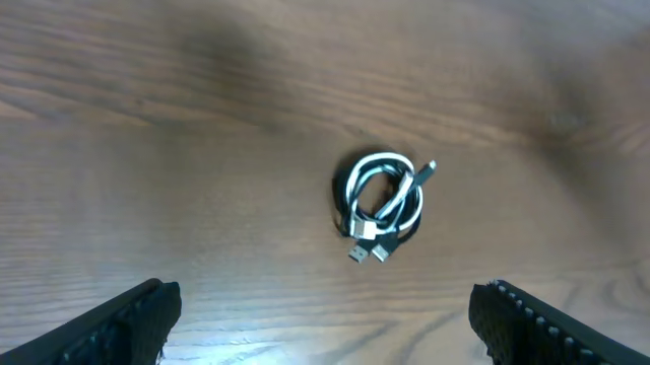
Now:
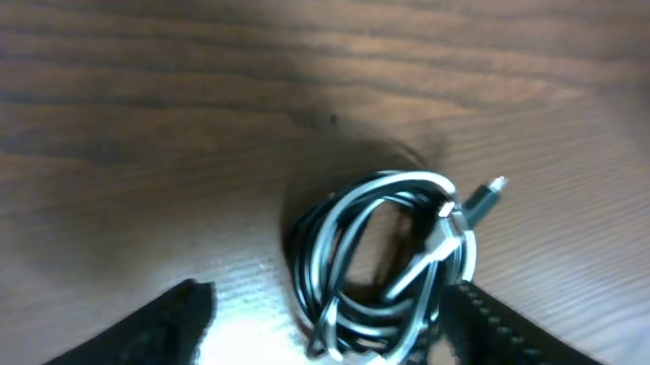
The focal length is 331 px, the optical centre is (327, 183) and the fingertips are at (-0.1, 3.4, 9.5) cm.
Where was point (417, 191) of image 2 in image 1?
[396, 166]
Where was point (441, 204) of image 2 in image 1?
[406, 172]
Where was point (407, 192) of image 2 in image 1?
[391, 166]
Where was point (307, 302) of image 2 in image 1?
[342, 205]
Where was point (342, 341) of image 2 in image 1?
[357, 216]
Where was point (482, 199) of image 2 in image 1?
[425, 170]
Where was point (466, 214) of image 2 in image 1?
[417, 176]
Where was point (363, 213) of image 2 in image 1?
[370, 171]
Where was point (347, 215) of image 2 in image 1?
[364, 168]
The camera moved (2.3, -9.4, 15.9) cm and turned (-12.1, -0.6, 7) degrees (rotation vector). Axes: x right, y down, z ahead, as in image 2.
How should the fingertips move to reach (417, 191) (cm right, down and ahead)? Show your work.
In image 1: (396, 166)
Lens distortion: small
Corrected for the turn = (396, 166) rotated by (12.1, 0.6, -7) degrees = (395, 85)
Shift in y = 85 - 191 = -106 px
Pixels from centre = 85 - 183 = -98 px
Depth = (focal length × move down - pixels from centre × move ahead) / shift = (331 × (-9.4) - (-98) × 15.9) / (-106) = (-3111.4 - (-1558.2)) / (-106) = -1553.2 / (-106) = 14.7 cm
Right of the camera = (x - centre x) × depth / focal length = (417 - 327) × 14.7 / 331 = 4.0 cm
Down from the camera = (y - centre y) × depth / focal length = (191 - 183) × 14.7 / 331 = 0.4 cm
Offset = (right, down, depth) - fingertips = (4.0, 0.4, 14.7) - (-0.1, 3.4, 9.5) = (4.1, -3.0, 5.2) cm
Would the fingertips close on that exact spot? no
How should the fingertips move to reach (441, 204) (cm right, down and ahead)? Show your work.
In image 1: (406, 172)
Lens distortion: small
Corrected for the turn = (406, 172) rotated by (12.1, 0.6, -7) degrees = (406, 90)
Shift in y = 90 - 204 = -114 px
Pixels from centre = 90 - 183 = -93 px
Depth = (focal length × move down - pixels from centre × move ahead) / shift = (331 × (-9.4) - (-93) × 15.9) / (-114) = (-3111.4 - (-1478.7)) / (-114) = -1632.7 / (-114) = 14.3 cm
Right of the camera = (x - centre x) × depth / focal length = (441 - 327) × 14.3 / 331 = 4.9 cm
Down from the camera = (y - centre y) × depth / focal length = (204 - 183) × 14.3 / 331 = 0.9 cm
Offset = (right, down, depth) - fingertips = (4.9, 0.9, 14.3) - (-0.1, 3.4, 9.5) = (5.0, -2.5, 4.8) cm
Would the fingertips close on that exact spot? no
